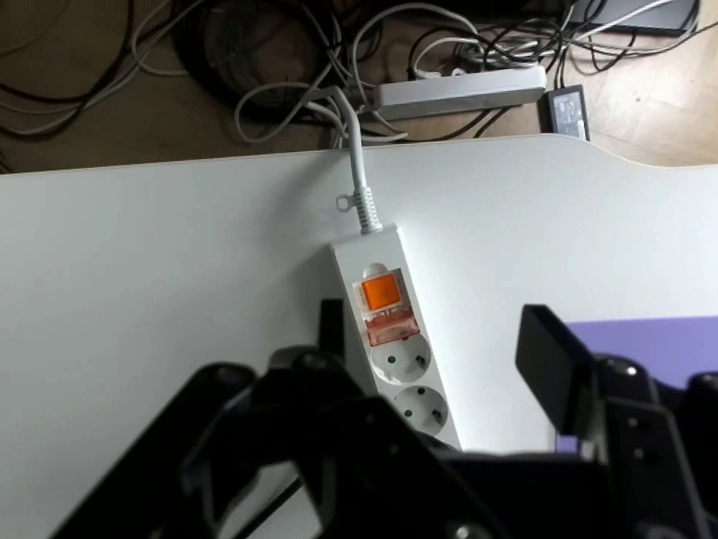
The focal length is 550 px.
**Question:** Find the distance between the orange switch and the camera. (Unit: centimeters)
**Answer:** 36.0 centimeters.

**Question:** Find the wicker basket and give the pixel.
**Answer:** I can't answer that: there isn't a wicker basket in the photo.

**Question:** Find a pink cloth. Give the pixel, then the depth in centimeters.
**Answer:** I can't see the pink cloth here.

